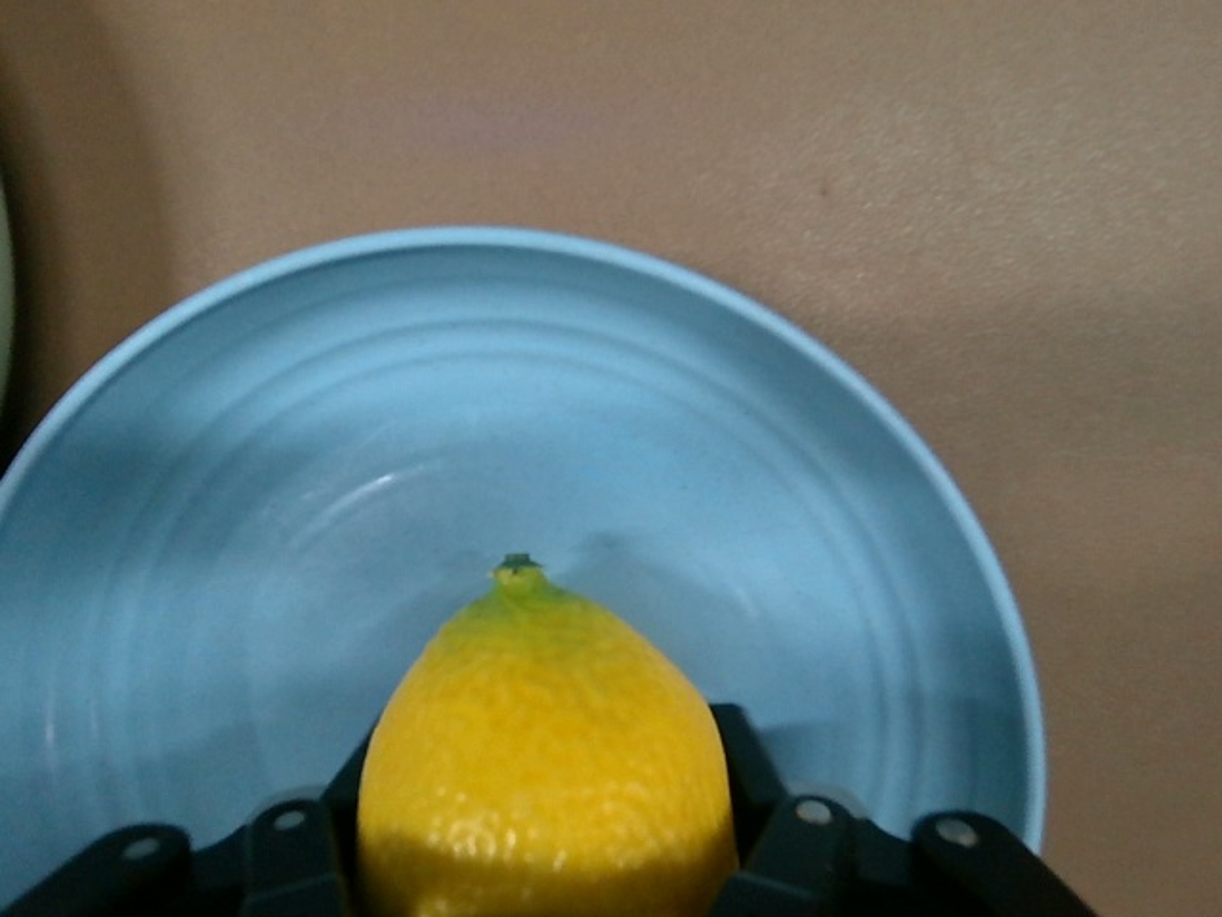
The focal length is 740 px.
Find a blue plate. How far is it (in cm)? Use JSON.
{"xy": [252, 511], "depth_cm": 13.6}
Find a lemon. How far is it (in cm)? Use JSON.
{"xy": [545, 772], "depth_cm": 9.3}
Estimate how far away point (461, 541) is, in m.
0.138
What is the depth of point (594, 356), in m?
0.127
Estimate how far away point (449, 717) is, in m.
0.100
